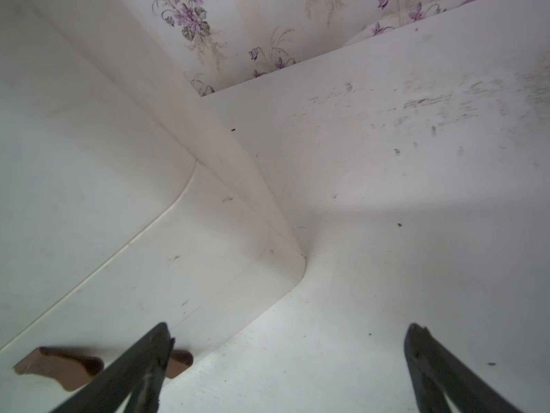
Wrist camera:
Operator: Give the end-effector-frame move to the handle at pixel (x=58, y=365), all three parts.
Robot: 0.13 metres to the left, 0.05 metres down and 0.02 metres forward to get there.
